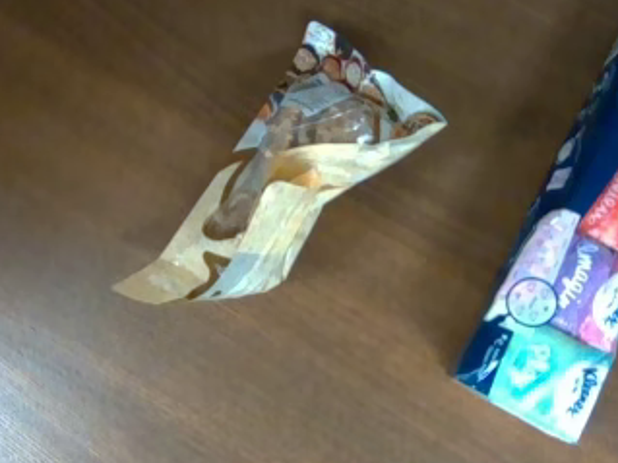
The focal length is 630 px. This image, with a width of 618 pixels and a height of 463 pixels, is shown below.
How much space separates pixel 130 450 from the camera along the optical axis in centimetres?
41.0

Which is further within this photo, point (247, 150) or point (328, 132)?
point (247, 150)

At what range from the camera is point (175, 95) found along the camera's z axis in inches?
17.56

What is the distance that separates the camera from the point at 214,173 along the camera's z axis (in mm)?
434

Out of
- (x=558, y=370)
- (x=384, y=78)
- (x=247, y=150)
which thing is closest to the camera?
(x=558, y=370)

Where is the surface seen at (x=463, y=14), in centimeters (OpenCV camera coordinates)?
(10.6, -14.8, 43.6)

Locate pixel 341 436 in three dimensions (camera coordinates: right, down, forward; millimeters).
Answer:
(21, 132, 400)

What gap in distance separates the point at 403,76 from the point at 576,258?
0.170m

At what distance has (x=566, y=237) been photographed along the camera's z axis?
1.143 ft

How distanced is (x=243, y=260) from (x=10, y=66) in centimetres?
25.7

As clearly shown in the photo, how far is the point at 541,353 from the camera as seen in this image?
1.116 ft

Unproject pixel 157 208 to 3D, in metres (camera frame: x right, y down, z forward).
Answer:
(-0.104, -0.016, 0.434)

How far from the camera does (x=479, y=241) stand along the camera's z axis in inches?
16.18

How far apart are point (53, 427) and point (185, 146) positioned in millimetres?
211

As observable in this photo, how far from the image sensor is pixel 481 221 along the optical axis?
0.413 metres

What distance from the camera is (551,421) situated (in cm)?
33.8

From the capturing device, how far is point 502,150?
419mm

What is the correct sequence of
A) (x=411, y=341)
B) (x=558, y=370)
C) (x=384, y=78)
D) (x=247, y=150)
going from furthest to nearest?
(x=247, y=150), (x=411, y=341), (x=384, y=78), (x=558, y=370)

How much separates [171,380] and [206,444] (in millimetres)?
48

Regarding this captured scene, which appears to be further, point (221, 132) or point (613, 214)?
point (221, 132)

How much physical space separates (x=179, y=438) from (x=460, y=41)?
32.6 centimetres

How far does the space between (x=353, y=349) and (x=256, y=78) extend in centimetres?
19.7

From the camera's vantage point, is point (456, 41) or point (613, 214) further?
point (456, 41)
